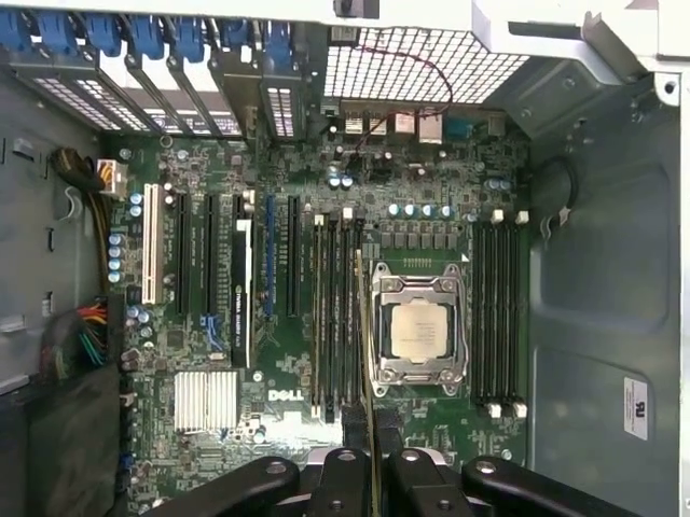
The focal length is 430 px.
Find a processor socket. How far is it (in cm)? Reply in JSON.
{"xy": [421, 347], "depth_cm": 32.4}
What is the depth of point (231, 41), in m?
0.207
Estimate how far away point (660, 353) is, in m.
0.213
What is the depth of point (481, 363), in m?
0.334
